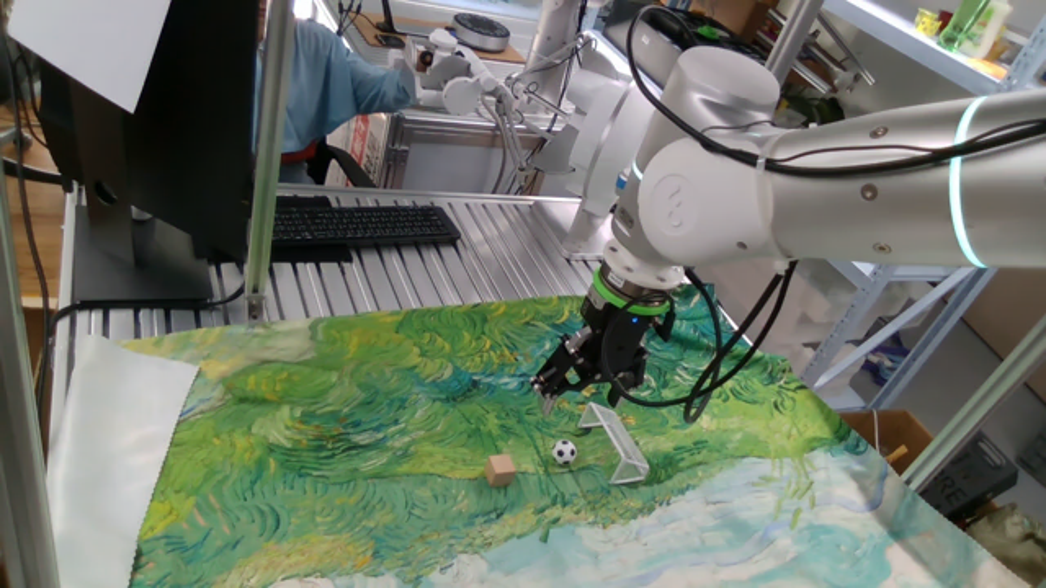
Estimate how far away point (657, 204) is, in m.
0.57
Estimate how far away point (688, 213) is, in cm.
54.7
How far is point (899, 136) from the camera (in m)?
0.44
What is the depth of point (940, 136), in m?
0.42
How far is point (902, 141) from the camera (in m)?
0.43
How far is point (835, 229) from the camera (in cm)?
47.0
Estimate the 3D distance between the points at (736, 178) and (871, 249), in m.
0.10
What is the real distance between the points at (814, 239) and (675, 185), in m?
0.11
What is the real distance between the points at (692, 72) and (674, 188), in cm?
15.9
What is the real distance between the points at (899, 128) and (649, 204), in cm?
18.7
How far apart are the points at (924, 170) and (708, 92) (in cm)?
25.3
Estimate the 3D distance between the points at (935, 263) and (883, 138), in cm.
8.3
